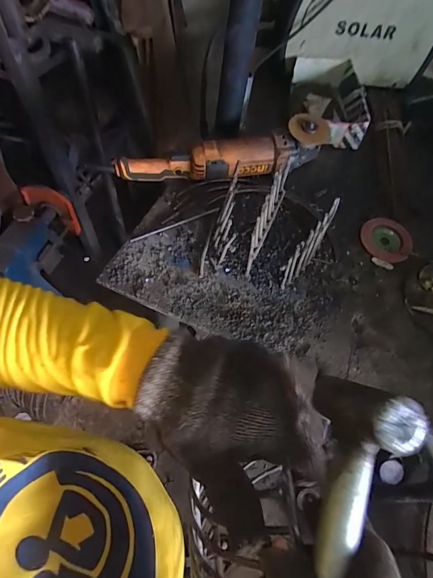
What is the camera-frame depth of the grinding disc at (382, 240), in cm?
60.7
